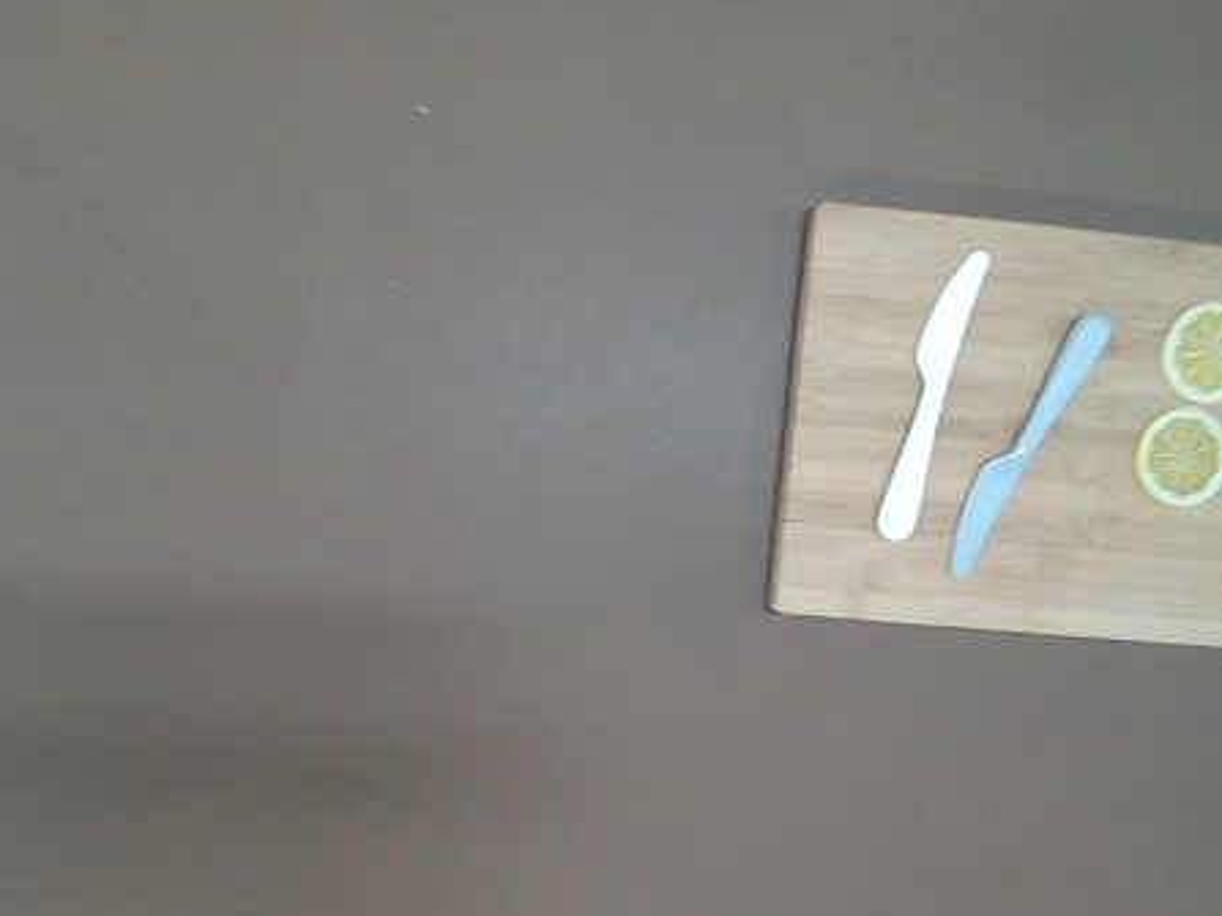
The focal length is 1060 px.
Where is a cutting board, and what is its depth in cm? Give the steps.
Location: (1089, 556)
Edges: (1040, 634), (1082, 231)
Size in pixels = √((1082 − 1040)² + (634 − 231)²) = 405 px
Actual size ≈ 24.1 cm
Depth = focal length × actual size ÷ size in pixels = 1060 × 24.1 ÷ 405 = 63.1 cm
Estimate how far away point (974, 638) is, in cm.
65.6
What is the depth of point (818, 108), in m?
0.611
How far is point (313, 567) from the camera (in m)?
0.625
